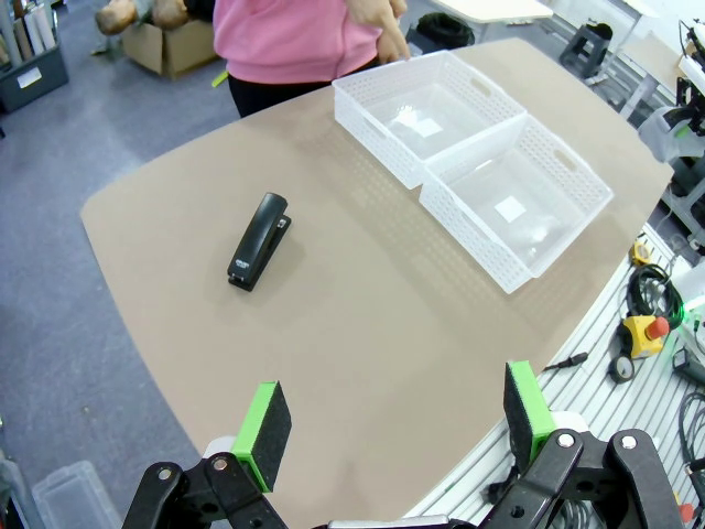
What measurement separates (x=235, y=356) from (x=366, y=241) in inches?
9.04

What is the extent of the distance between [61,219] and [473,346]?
1828 mm

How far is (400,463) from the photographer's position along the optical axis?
0.406 meters

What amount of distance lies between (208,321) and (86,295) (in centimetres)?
124.9

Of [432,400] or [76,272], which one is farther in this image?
[76,272]

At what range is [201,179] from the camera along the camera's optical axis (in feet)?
1.810

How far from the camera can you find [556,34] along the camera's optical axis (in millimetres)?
3156

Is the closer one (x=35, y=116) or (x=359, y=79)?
(x=359, y=79)

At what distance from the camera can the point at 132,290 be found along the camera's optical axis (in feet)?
1.491

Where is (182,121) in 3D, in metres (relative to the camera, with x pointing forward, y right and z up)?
(1.857, -0.895, 0.777)

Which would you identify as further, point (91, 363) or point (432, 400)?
point (91, 363)

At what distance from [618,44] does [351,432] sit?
4.199 metres

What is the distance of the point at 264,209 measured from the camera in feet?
1.546

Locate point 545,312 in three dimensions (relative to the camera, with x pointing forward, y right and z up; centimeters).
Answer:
(52.9, 27.6, -6.0)

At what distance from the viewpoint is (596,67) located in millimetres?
2786

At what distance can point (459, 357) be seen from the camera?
0.478 meters

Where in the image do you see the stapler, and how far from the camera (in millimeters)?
(257, 241), 460 millimeters

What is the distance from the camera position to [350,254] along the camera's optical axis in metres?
0.527
